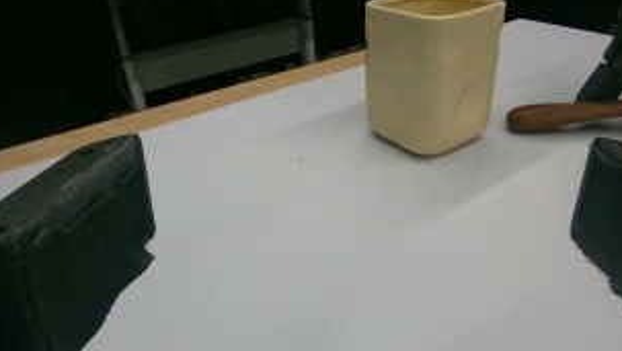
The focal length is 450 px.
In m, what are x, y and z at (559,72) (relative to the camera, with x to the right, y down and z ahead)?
(0.276, -0.114, 0.479)

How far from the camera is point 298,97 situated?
47.5 centimetres

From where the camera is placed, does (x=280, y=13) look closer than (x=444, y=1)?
No

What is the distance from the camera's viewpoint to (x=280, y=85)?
21.87 inches

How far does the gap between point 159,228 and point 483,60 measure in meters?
0.257

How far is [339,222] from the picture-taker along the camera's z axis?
0.951 ft

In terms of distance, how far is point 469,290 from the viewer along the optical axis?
234 mm

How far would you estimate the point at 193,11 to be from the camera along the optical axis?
202.9 cm

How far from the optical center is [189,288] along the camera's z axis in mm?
250

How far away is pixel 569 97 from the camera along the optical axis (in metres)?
0.427

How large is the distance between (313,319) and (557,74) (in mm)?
412

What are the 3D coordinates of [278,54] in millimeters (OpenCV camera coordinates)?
(-140, -524, 1931)

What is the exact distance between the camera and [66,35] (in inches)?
61.07

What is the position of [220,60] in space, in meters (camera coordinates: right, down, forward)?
(-0.361, -0.463, 1.806)

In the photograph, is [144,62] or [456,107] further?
[144,62]

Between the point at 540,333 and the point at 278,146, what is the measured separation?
24.6cm

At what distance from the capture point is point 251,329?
22.3cm

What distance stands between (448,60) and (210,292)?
0.700ft

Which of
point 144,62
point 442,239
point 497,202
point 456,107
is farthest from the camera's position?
point 144,62

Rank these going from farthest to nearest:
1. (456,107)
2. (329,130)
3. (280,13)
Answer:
(280,13)
(329,130)
(456,107)

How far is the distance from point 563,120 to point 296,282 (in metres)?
0.267

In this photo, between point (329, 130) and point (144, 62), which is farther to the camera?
point (144, 62)
